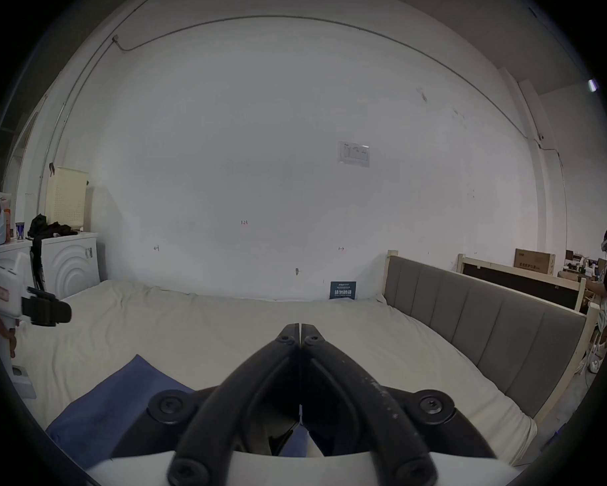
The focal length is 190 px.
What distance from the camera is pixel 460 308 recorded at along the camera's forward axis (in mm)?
513

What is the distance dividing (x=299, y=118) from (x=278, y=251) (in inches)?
35.18

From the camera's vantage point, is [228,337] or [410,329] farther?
[410,329]

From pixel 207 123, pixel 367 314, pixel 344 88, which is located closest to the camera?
pixel 367 314

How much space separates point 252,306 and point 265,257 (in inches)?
12.14

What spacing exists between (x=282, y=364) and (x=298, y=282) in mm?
1117

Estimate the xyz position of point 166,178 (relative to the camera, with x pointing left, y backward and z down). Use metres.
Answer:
(0.930, -1.018, -0.440)

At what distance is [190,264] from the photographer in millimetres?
1080

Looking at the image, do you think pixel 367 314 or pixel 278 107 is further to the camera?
pixel 278 107

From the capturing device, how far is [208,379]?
0.401 meters

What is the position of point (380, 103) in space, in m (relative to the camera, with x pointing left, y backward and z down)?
(-0.606, -1.139, -1.099)

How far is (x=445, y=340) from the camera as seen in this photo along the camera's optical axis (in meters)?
0.535

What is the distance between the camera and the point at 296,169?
1.119 metres

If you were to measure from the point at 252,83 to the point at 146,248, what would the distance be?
4.634 ft

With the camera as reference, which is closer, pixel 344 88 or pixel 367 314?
pixel 367 314

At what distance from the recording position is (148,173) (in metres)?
0.993

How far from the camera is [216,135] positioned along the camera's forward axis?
1.037 meters

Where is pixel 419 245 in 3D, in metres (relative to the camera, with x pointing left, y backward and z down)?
(-0.876, -1.257, 0.019)

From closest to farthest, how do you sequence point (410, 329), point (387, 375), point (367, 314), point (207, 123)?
point (387, 375) → point (410, 329) → point (367, 314) → point (207, 123)

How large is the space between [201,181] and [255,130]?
0.483 metres

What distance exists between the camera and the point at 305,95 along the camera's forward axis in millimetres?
1074

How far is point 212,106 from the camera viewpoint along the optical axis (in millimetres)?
1006

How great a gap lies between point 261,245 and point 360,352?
80.5 centimetres
